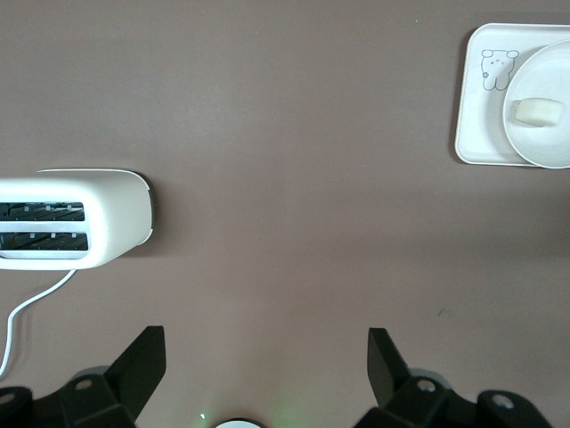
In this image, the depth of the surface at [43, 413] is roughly 9.9 centimetres.
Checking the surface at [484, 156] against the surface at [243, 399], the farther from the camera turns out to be the surface at [243, 399].
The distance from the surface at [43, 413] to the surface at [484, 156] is 65.9 centimetres.
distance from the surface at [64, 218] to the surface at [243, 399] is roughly 48.5 centimetres
